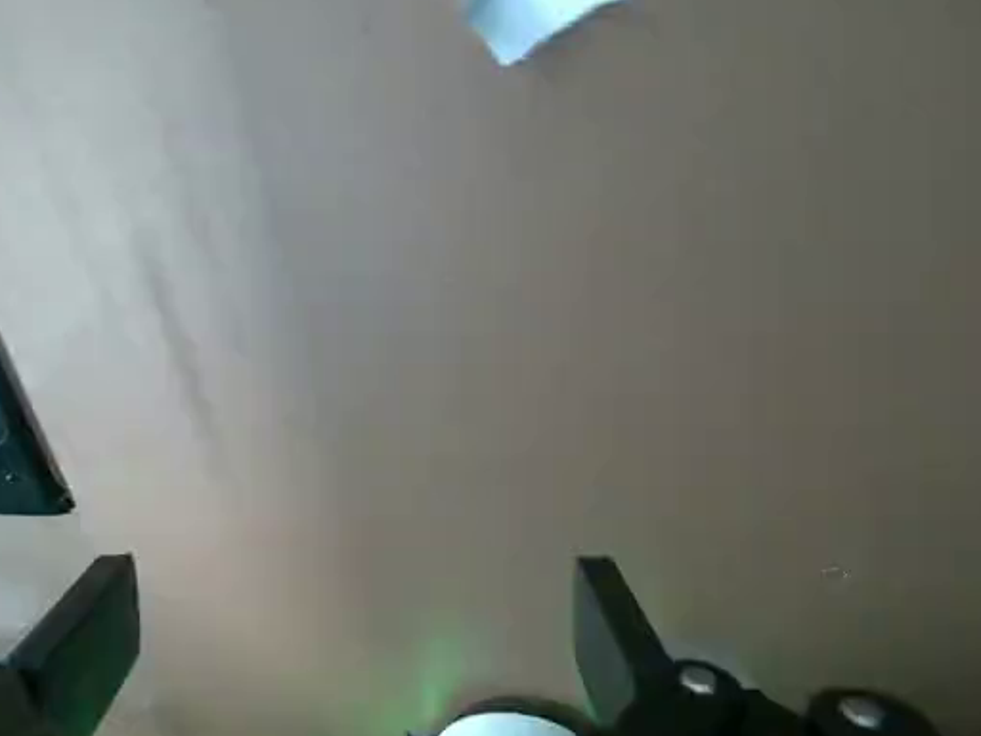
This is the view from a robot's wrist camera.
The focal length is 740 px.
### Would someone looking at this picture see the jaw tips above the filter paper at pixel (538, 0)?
No.

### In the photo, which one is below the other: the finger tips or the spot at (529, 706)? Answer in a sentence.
The spot at (529, 706) appears below the finger tips in the photo.

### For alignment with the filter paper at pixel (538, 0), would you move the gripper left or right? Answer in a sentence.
In the photo, the filter paper at pixel (538, 0) is found to the right of the gripper.

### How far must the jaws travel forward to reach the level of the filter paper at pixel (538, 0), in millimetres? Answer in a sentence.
The forward offset of the filter paper at pixel (538, 0) from the gripper's fingertips along the tool axis is 219 mm.

